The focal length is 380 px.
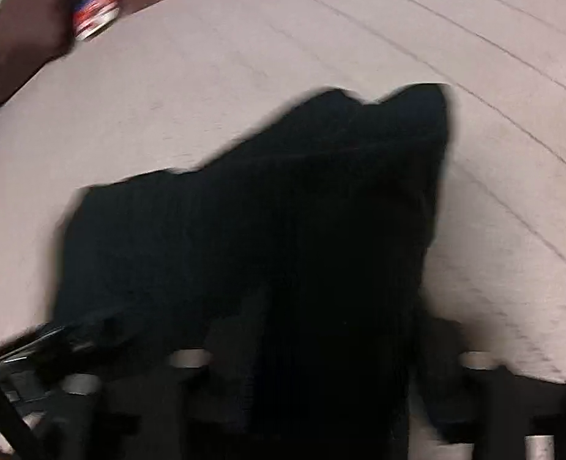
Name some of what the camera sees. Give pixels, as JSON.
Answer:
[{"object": "pants", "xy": [248, 227]}]

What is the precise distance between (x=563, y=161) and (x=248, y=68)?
196 mm

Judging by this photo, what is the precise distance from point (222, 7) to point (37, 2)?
1.018ft

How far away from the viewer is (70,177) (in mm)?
301

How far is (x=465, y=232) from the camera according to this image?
14.1 cm

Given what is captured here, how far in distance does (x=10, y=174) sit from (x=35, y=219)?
0.152m

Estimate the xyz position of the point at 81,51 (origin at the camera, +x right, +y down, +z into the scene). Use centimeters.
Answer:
(-28.2, -22.8, 41.5)

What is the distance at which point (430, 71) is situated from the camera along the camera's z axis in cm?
16.9

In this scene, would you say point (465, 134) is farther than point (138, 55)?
No

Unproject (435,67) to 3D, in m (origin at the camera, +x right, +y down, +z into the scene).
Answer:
(0.077, -0.082, 0.168)

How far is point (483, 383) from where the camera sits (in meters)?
0.072

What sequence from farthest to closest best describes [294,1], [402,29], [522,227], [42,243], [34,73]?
1. [34,73]
2. [42,243]
3. [294,1]
4. [402,29]
5. [522,227]

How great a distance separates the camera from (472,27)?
164 millimetres

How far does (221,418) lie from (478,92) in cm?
17.0

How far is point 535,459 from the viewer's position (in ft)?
0.328

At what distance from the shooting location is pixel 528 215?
0.422 ft

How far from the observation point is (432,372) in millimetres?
80

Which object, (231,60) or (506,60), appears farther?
(231,60)
